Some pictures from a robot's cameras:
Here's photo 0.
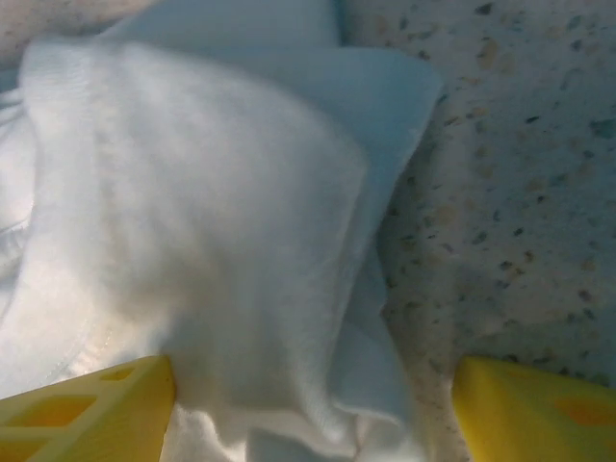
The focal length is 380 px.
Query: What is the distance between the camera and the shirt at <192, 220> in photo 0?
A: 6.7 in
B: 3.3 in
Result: B
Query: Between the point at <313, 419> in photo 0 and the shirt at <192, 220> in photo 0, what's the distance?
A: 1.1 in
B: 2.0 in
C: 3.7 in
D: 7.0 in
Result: B
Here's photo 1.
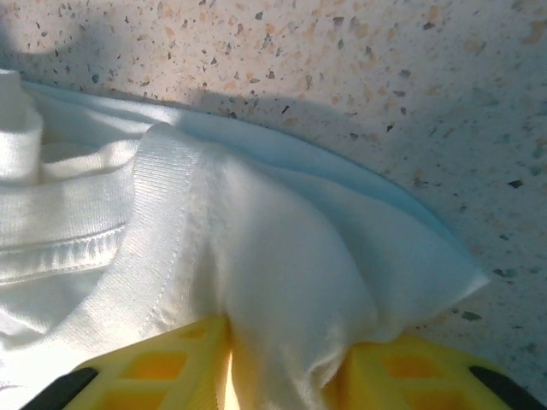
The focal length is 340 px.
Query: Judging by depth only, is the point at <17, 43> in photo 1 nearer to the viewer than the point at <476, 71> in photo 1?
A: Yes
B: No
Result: B
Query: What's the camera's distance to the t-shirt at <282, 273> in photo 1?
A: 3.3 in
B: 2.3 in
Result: A
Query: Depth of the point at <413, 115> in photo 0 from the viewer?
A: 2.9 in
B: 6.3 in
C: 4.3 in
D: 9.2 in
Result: A
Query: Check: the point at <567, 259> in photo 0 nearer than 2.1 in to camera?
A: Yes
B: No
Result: B
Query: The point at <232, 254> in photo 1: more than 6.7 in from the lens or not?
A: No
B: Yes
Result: A
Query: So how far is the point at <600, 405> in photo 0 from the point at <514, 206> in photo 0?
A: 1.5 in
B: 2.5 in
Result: A
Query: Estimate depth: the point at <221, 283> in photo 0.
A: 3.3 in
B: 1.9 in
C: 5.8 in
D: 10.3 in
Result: A
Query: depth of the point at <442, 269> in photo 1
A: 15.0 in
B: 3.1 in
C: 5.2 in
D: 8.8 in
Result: B
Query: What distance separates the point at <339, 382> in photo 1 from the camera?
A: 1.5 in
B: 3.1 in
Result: B
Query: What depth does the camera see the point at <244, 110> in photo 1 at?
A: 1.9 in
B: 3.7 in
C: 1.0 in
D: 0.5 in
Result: B
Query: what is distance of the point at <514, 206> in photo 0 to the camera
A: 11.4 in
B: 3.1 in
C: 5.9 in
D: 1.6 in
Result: B
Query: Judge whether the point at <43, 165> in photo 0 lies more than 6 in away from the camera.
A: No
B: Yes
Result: A
